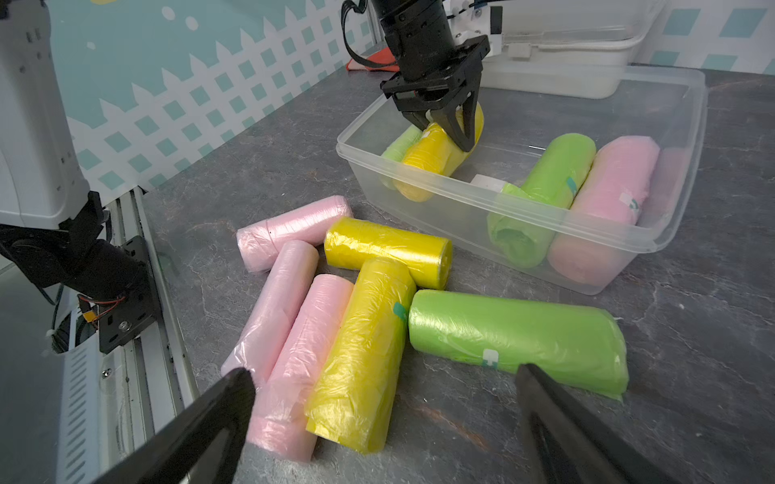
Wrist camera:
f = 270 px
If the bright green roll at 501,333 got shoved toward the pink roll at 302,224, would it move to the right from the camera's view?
no
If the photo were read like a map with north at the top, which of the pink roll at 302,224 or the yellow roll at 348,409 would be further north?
the pink roll
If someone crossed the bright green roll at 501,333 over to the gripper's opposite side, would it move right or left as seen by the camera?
left
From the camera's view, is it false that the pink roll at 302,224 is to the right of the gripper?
yes
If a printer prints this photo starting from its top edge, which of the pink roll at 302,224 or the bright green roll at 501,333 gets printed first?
the pink roll
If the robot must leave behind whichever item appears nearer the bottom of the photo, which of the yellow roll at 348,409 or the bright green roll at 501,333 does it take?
the bright green roll
